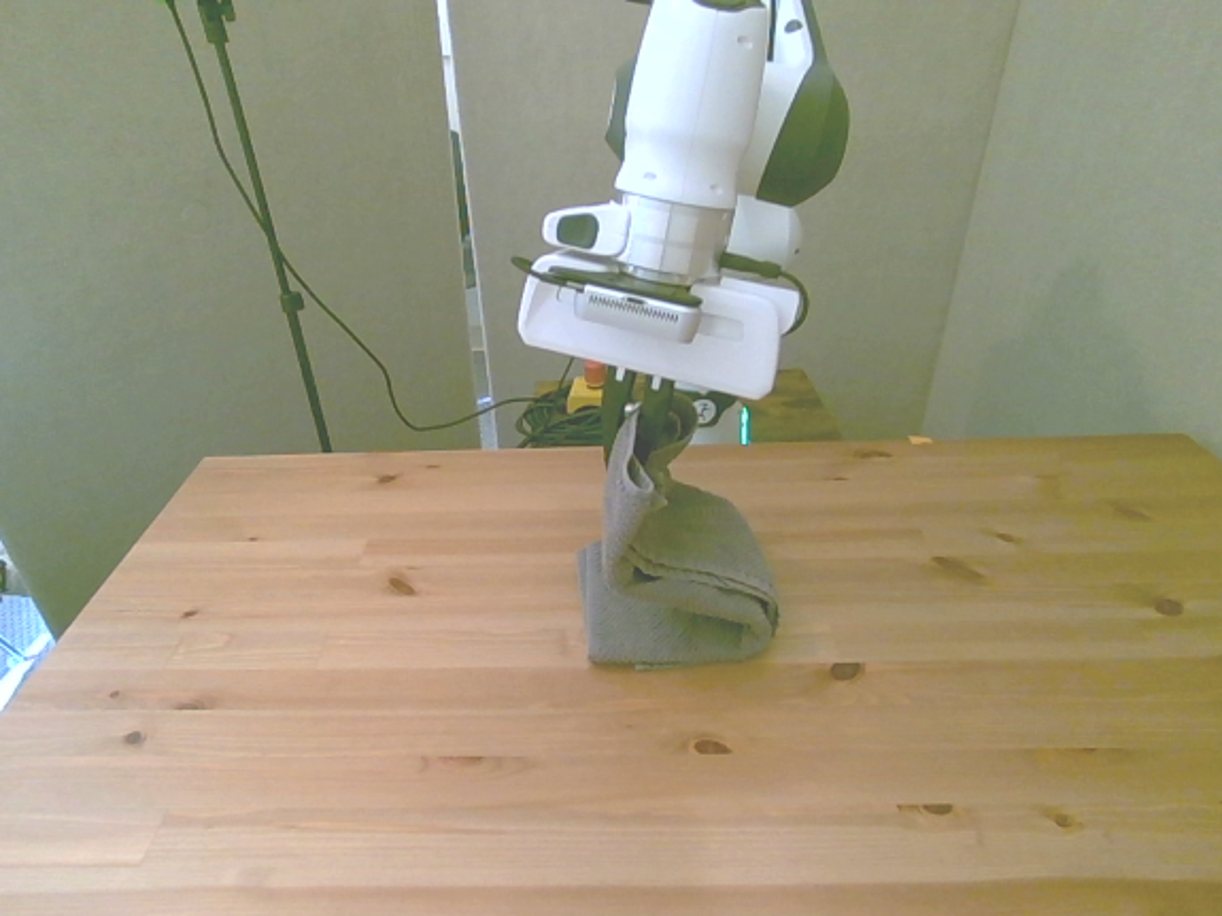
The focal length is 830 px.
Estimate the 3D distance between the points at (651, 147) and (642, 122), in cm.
1.7
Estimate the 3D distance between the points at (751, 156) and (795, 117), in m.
0.039
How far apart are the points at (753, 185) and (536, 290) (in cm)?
18.7
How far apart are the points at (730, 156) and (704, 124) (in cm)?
3.1
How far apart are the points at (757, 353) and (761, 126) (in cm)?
16.9
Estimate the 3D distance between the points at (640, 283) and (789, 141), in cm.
15.6
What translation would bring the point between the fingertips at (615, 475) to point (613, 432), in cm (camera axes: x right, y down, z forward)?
-0.3, -3.3, -2.5
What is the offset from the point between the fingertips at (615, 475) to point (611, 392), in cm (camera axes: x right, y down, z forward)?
-0.5, -6.3, -3.6
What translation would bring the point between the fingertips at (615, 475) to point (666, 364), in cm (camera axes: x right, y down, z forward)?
3.5, -8.0, -6.5
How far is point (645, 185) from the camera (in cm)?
55.6
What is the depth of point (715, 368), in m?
0.610
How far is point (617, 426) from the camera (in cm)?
65.8
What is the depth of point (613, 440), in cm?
66.3
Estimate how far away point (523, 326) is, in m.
0.643
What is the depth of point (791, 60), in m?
0.656
